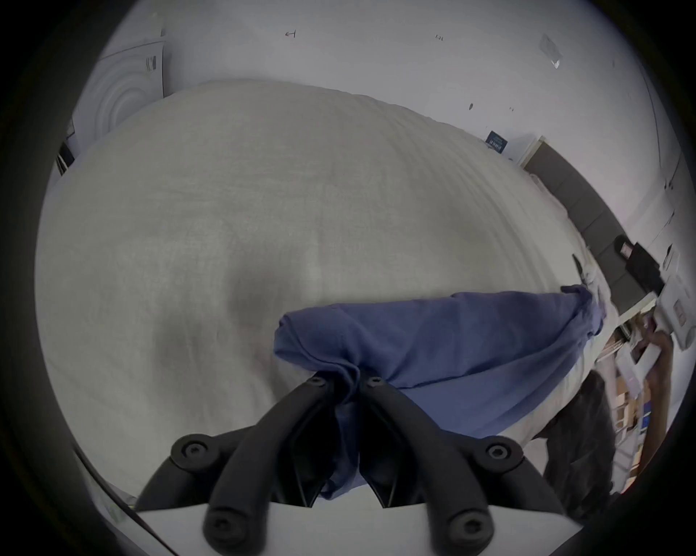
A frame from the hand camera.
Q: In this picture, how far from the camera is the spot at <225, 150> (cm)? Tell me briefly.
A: Roughly 17.9 centimeters.
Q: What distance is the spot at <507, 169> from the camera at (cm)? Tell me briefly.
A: It's about 62.6 centimeters away.
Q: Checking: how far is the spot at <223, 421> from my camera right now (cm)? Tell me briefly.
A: It's roughly 7.6 centimeters from the lens.
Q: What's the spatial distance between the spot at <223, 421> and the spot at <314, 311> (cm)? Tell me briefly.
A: Roughly 8.1 centimeters in a straight line.
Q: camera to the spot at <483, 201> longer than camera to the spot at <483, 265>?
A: Yes
